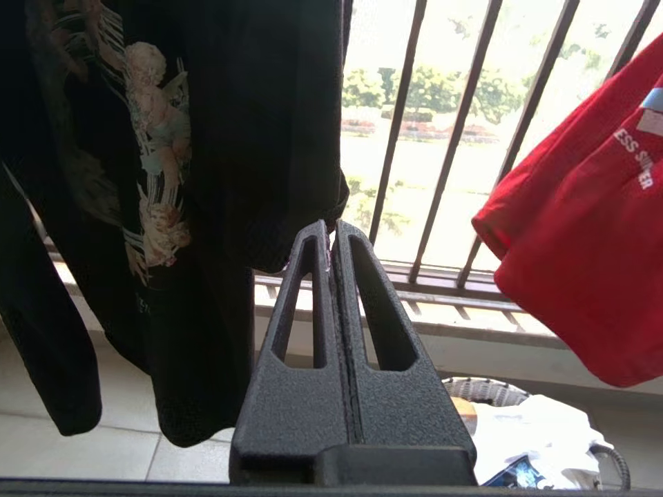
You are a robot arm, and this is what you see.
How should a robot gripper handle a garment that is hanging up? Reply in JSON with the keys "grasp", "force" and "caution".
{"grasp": "pinch a fold of the fabric near where it hangs", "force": "gentle but firm", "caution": "free it from its support before pulling, so it does not stretch or tear"}
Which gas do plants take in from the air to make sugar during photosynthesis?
Plants take in carbon dioxide.
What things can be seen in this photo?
There is a black printed garment, a red garment with white lettering, a metal railing, a tiled floor, a basket with white fabric, and greenery outside.
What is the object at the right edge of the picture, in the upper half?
It is a red piece of clothing with white lettering on it.
Which is more close to camera, the surface at column 529, row 82 or the surface at column 443, row 284?
The surface at column 529, row 82.
